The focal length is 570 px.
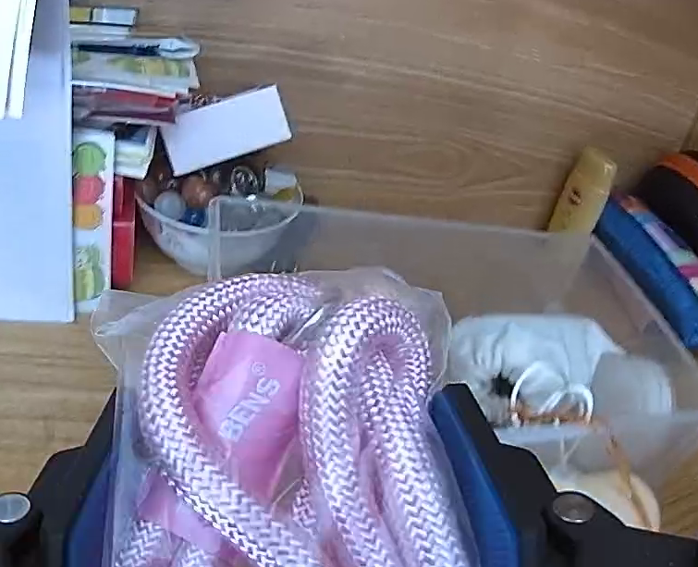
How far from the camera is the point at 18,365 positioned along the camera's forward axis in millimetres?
257

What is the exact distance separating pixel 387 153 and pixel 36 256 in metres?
0.270

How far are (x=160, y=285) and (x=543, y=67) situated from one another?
340 millimetres

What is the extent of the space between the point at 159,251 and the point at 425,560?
1.033 feet

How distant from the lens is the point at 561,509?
77mm

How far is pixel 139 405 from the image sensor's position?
0.095 metres

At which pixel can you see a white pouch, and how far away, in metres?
[535,348], 0.270 metres

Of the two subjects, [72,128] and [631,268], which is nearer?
[72,128]

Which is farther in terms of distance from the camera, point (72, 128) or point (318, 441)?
point (72, 128)

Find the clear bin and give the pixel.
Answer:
[646,395]

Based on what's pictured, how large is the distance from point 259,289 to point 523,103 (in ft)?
1.292

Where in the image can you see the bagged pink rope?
[295, 543]

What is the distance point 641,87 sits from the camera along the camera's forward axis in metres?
0.460

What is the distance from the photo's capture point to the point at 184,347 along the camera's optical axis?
101mm

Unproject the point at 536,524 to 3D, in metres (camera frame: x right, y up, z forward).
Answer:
(0.028, -0.036, 0.076)

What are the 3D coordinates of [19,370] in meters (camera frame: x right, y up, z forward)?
(-0.168, -0.047, 0.255)

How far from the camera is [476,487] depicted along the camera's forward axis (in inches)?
3.50

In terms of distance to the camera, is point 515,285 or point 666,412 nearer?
point 666,412

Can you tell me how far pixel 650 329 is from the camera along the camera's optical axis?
30.5 cm

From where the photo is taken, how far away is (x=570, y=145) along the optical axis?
0.479m

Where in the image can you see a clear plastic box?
(616, 293)
